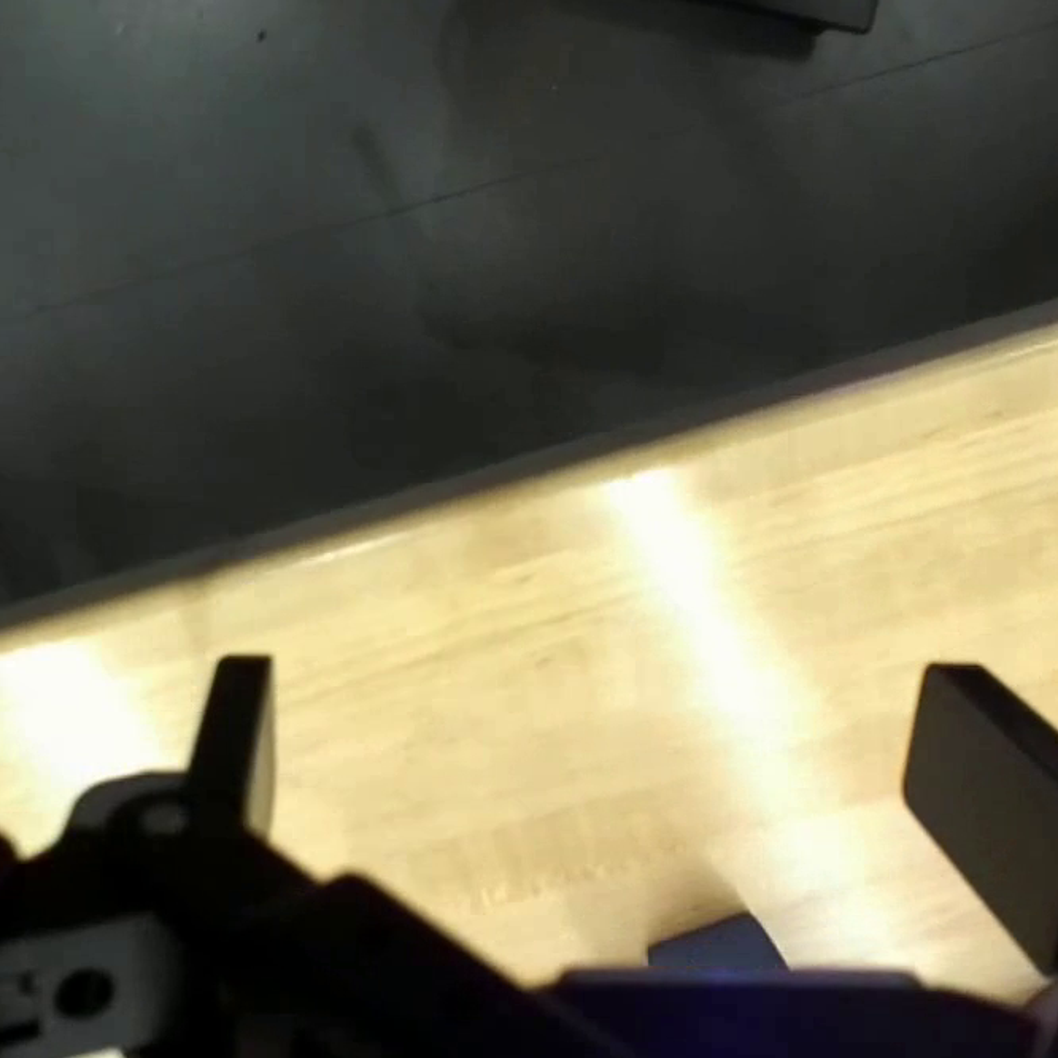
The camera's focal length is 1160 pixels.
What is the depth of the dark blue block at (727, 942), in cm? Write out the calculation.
Physical size: about 3.7 cm
Edges: (649, 946), (773, 941)
Size in pixels = sqrt((773 - 649)^2 + (946 - 941)^2) = 124 px
Distance = focal length * physical size / size in pixels = 1160 * 3.7 / 124 = 34.6 cm
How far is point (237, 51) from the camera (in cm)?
122.6
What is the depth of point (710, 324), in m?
1.33
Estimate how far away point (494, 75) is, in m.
1.25
